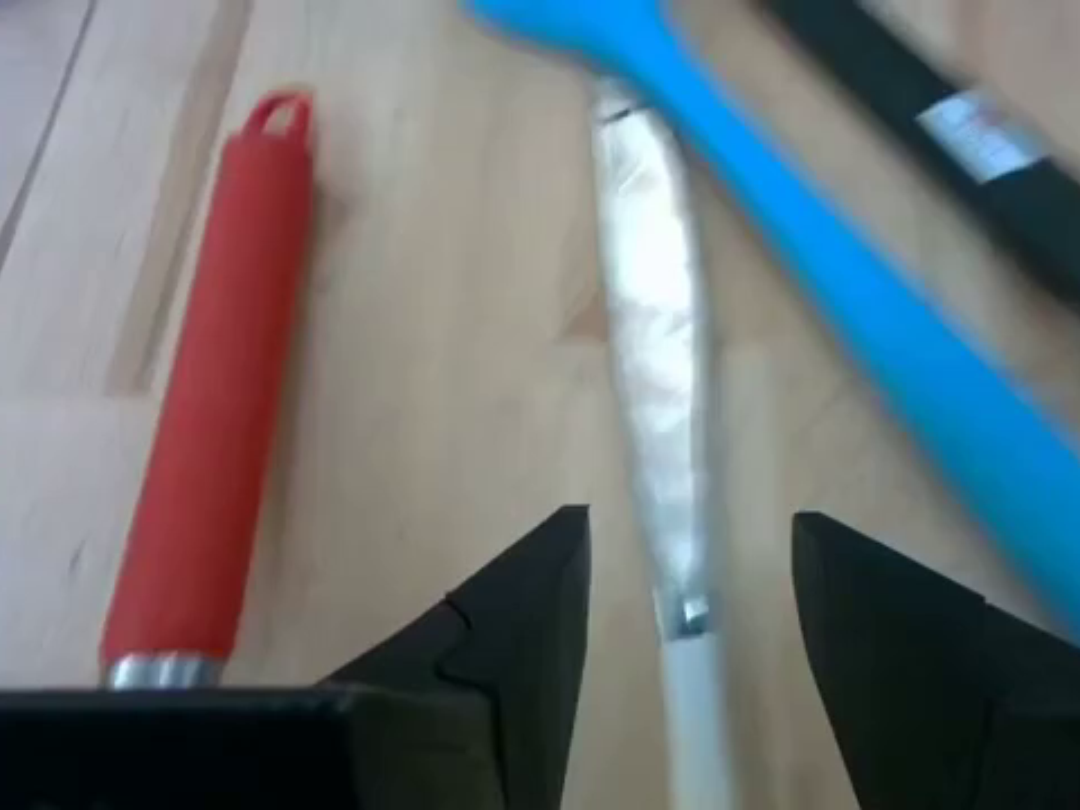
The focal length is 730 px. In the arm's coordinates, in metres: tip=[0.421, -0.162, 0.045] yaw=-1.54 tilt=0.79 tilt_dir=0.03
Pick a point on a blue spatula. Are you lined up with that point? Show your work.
Blue spatula: at (914, 338)
Where the gripper would land if lowered straight down: (681, 578)
Error right in the image ≈ 0.044 m
Error up in the image ≈ 0.042 m
Image right, in the arm's axes = (cos(yaw), sin(yaw)) = (cos(-1.54), sin(-1.54)) = (0.031, -1.000)
Image up, in the arm's axes = (-sin(yaw), cos(yaw)) = (1.000, 0.031)
Move = error right * image right + error up * image up = 0.044 * (0.031, -1.000) + 0.042 * (1.000, 0.031) = (0.043, -0.043) m
New position = tip + move = (0.421, -0.162) + (0.043, -0.043) = (0.464, -0.205) m
Distance to move = sqrt(0.043^2 + (-0.043)^2) = 0.061 m
Lined up (within 0.02 m)? 0.061 >= 0.02, so no
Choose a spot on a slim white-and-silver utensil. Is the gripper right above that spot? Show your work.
Slim white-and-silver utensil: at (653, 385)
Where the gripper would land if lowered straight down: (681, 578)
Error right in the image ≈ -0.005 m
Error up in the image ≈ 0.037 m
Image right, in the arm's axes = (cos(yaw), sin(yaw)) = (cos(-1.54), sin(-1.54)) = (0.031, -1.000)
Image up, in the arm's axes = (-sin(yaw), cos(yaw)) = (1.000, 0.031)
Move = error right * image right + error up * image up = -0.005 * (0.031, -1.000) + 0.037 * (1.000, 0.031) = (0.037, 0.006) m
New position = tip + move = (0.421, -0.162) + (0.037, 0.006) = (0.458, -0.156) m
Distance to move = sqrt(0.037^2 + 0.006^2) = 0.037 m
Lined up (within 0.02 m)? 0.037 >= 0.02, so no
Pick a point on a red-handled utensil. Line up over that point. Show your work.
Red-handled utensil: at (214, 428)
Where the gripper would land if lowered straight down: (681, 578)
Error right in the image ≈ -0.087 m
Error up in the image ≈ 0.025 m
Image right, in the arm's axes = (cos(yaw), sin(yaw)) = (cos(-1.54), sin(-1.54)) = (0.031, -1.000)
Image up, in the arm's axes = (-sin(yaw), cos(yaw)) = (1.000, 0.031)
Move = error right * image right + error up * image up = -0.087 * (0.031, -1.000) + 0.025 * (1.000, 0.031) = (0.022, 0.088) m
New position = tip + move = (0.421, -0.162) + (0.022, 0.088) = (0.443, -0.074) m
Distance to move = sqrt(0.022^2 + 0.088^2) = 0.091 m
Already lined up (within 0.02 m)? 0.091 >= 0.02, so no
